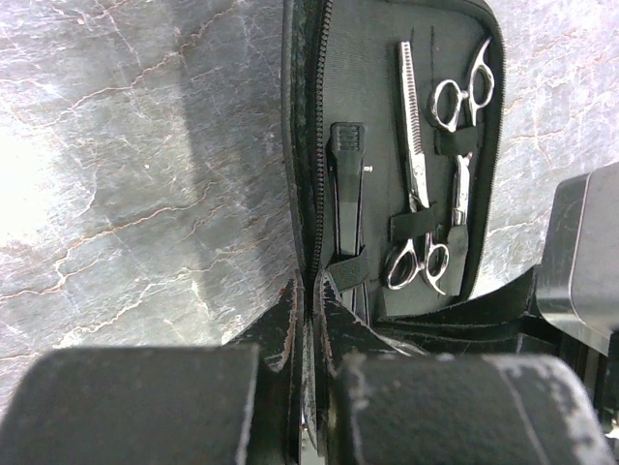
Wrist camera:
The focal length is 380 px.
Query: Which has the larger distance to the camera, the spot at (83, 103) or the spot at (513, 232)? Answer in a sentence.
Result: It's the spot at (513, 232).
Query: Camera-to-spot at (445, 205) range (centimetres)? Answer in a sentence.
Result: It's about 25.8 cm away.
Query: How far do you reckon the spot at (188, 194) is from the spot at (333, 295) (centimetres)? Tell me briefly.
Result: Straight line: 8.8 cm.
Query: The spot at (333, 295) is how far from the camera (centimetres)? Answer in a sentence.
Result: The depth is 11.7 cm.
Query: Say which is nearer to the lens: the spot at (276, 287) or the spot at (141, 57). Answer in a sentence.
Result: The spot at (141, 57) is closer.
